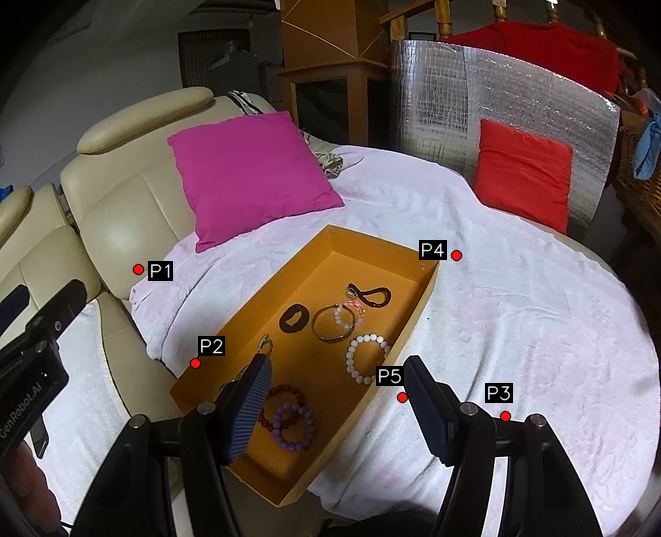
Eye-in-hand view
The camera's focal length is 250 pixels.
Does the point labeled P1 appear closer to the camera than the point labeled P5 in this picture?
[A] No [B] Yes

[A] No

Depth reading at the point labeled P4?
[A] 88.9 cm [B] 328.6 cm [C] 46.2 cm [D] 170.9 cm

[C] 46.2 cm

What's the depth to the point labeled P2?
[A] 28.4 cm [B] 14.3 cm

[A] 28.4 cm

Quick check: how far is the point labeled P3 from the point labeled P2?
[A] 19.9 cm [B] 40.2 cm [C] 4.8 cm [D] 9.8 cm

[B] 40.2 cm

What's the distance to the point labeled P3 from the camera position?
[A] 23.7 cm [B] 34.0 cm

[A] 23.7 cm

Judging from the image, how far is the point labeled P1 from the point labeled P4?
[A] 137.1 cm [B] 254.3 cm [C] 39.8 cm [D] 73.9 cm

[D] 73.9 cm

